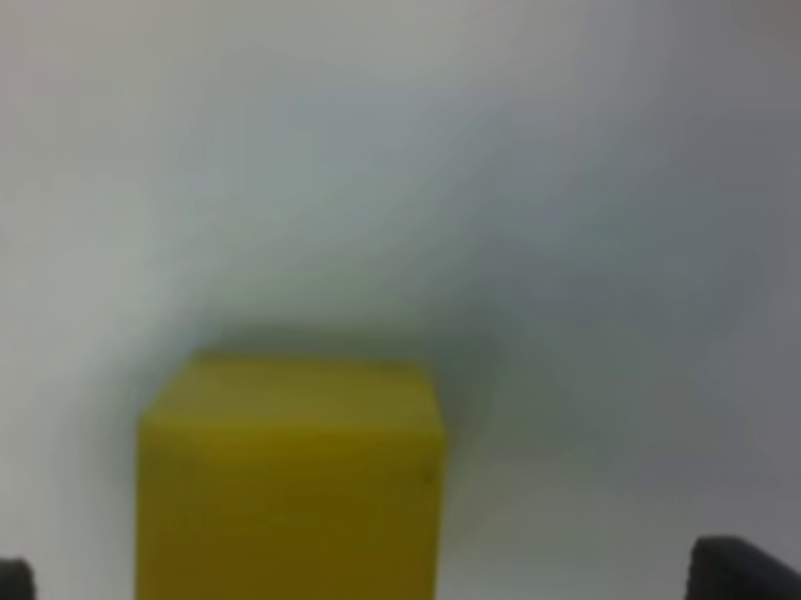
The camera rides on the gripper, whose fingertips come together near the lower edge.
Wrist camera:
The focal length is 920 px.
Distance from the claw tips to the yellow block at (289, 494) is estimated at 0.015 m.
